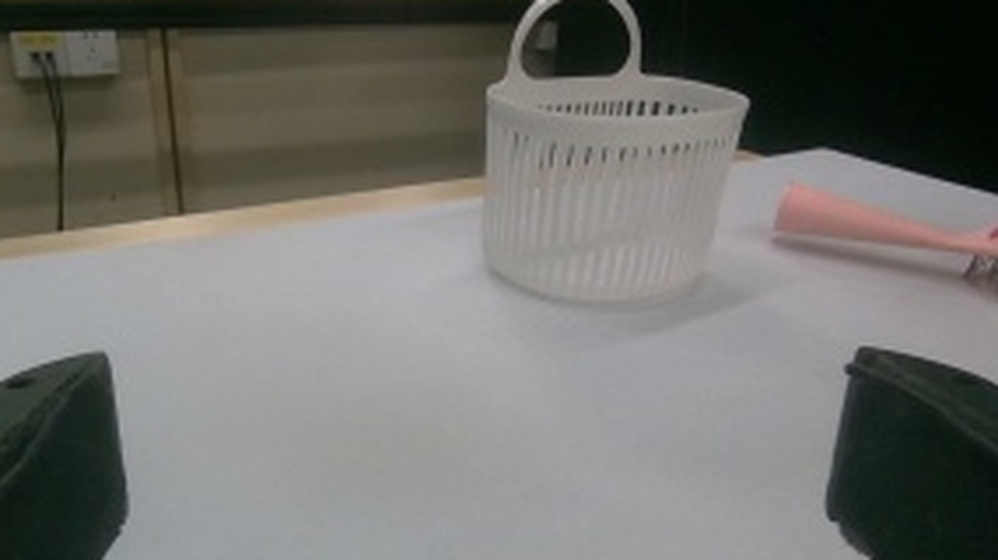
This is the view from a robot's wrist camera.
how wide the basket is? Tell me briefly. Approximately 11.7 cm.
Can you tell how far the basket is from the camera? Tell me briefly. 33.4 cm, roughly.
